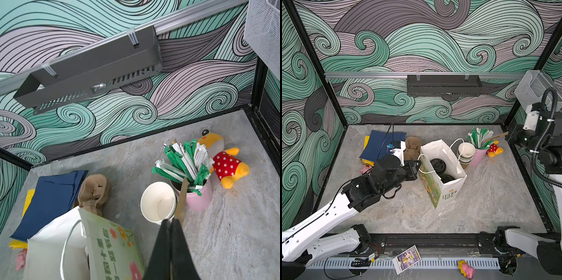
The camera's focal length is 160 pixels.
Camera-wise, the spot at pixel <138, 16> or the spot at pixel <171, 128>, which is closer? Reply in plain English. That's the spot at pixel <138, 16>.
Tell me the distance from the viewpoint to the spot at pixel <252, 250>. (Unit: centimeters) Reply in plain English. Maybe 36.6 centimetres.
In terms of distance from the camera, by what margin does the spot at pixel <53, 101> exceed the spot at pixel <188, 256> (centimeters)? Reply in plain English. The spot at pixel <53, 101> sits 42.4 centimetres further back.
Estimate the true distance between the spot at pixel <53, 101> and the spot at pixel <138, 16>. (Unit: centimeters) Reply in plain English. 32.1 centimetres or so.
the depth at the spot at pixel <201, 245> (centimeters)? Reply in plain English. It's roughly 42.7 centimetres from the lens.
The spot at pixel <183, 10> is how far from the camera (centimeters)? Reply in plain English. The spot at pixel <183, 10> sits about 39.7 centimetres away.
